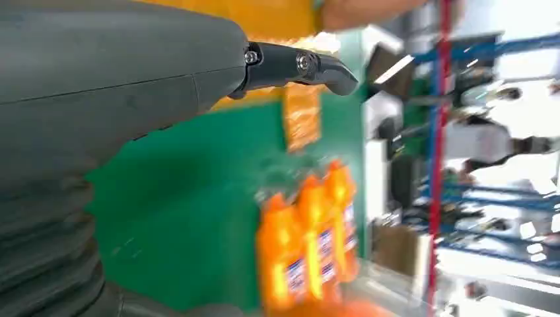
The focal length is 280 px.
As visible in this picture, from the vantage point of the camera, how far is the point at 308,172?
1.893ft

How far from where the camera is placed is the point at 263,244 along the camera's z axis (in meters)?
0.434

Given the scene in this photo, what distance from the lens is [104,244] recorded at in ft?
0.845
